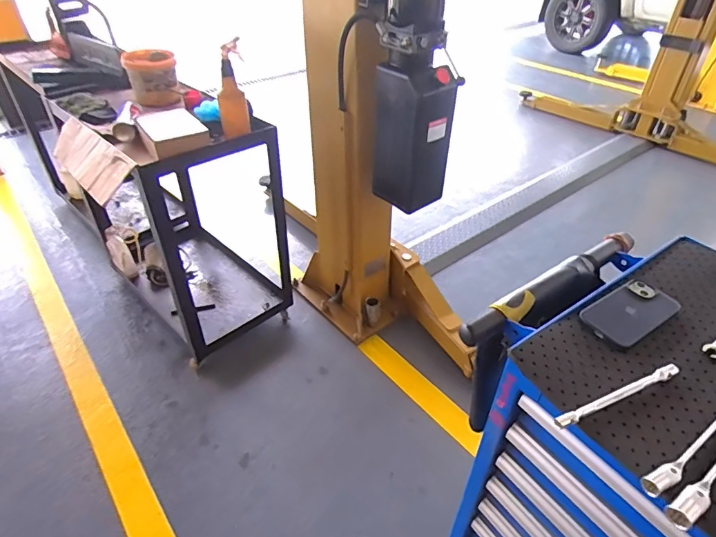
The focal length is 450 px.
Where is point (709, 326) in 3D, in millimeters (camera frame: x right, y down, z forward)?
(495, 82, 625)

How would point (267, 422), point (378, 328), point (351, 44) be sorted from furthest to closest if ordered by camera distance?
point (378, 328)
point (267, 422)
point (351, 44)

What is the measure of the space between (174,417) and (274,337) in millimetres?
474

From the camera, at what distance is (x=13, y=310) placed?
206.3cm

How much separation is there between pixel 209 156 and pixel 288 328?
0.820m

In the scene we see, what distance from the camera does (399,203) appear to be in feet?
4.691

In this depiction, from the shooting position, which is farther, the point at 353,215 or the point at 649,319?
the point at 353,215

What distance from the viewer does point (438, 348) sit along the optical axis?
1.881 m

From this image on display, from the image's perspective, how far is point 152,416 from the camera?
64.48 inches

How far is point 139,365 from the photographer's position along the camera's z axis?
1.783 meters

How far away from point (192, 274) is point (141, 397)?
2.123 ft

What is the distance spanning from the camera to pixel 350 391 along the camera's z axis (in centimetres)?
173.7

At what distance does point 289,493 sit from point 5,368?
4.281 ft

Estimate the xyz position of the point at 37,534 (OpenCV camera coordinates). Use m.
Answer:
(-0.919, 0.765, 1.329)

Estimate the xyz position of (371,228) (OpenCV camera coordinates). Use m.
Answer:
(0.055, -0.157, 1.759)

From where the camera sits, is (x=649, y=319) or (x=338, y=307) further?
(x=338, y=307)

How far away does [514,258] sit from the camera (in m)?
2.292

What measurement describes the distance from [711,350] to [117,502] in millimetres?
1578

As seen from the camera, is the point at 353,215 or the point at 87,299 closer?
the point at 353,215

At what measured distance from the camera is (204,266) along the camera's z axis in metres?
2.201

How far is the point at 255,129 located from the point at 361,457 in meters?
1.117

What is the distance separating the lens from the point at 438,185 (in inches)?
57.05

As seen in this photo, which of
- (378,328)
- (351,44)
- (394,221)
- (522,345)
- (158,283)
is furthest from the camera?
(394,221)
